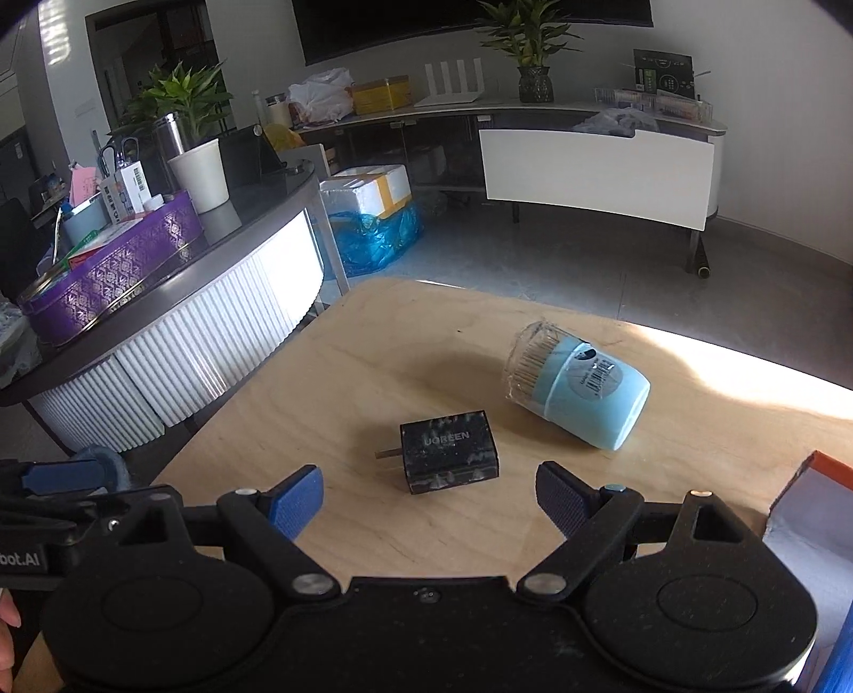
Tracing a straight line with your finger from the light blue toothpick jar toward the black UGREEN charger, do you move left or right? -> Left
Suppose the light blue toothpick jar leans over sideways onto the black UGREEN charger. Which side of the light blue toothpick jar should be propped, right or left, camera's view? -> Left
